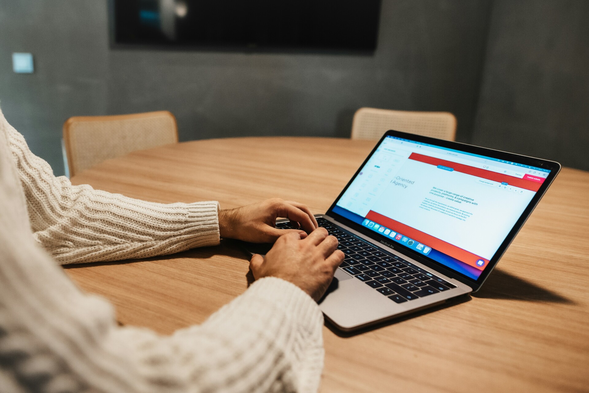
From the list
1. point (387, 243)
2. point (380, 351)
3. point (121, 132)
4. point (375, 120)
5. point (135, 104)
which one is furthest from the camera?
point (135, 104)

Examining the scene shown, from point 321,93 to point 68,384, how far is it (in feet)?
9.37

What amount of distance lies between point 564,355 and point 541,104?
8.11 ft

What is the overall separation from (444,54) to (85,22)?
8.19ft

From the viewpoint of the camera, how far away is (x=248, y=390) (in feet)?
1.12

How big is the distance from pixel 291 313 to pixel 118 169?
0.94 metres

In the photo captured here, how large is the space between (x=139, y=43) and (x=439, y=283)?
8.59 feet

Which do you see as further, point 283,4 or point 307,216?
point 283,4

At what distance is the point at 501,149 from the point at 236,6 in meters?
2.14

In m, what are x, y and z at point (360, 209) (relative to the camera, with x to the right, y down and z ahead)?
(0.13, 0.03, 0.80)

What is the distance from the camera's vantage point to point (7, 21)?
2.39 m

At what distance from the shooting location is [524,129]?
262 cm

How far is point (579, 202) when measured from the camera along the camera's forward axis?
1.08 m

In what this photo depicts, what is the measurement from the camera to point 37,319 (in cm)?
25

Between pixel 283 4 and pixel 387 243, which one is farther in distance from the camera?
pixel 283 4

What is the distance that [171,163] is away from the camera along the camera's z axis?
129cm

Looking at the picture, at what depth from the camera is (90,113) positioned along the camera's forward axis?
2646 millimetres

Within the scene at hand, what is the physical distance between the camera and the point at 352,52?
2.89m

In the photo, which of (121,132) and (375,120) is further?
(375,120)

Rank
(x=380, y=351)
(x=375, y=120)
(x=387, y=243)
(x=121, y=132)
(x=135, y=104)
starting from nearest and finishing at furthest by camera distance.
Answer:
(x=380, y=351) → (x=387, y=243) → (x=121, y=132) → (x=375, y=120) → (x=135, y=104)

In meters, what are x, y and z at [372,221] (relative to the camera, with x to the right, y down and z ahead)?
(0.15, 0.05, 0.76)

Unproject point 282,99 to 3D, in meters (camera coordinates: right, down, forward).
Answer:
(-0.09, -0.72, 2.92)

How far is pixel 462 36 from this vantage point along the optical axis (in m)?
2.96
